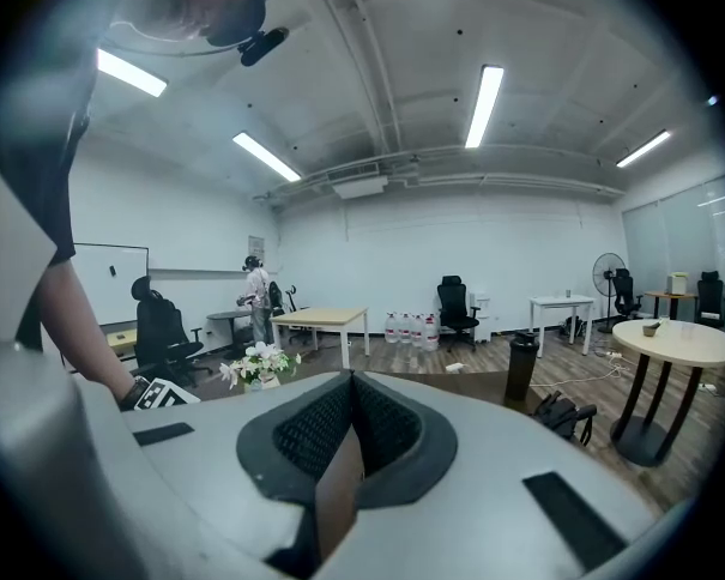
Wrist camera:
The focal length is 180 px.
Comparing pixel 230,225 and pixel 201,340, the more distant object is pixel 230,225.
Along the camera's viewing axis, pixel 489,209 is 9.2 ft out.
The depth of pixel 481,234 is 9.5 ft.
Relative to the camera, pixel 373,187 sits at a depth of 10.0 ft.
